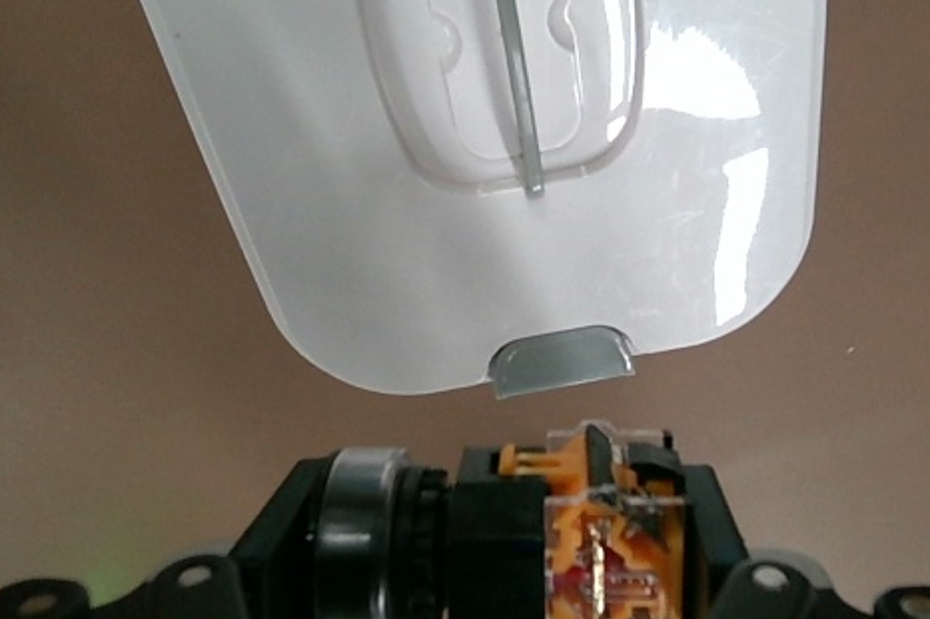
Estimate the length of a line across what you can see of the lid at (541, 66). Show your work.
Actual size: about 23.7 cm
Endpoints: (168, 66), (821, 66)
Apparent size = 821 - 168 = 653 px
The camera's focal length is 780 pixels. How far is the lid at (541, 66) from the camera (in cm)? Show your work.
Distance from the camera = focal length * actual size / apparent size = 780 * 23.7 / 653 = 28.3 cm
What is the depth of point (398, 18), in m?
0.269
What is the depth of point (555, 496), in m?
0.139
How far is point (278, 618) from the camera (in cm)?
12.4
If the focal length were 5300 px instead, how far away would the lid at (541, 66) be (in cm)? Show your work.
Distance from the camera = focal length * actual size / apparent size = 5300 * 23.7 / 653 = 192.4 cm
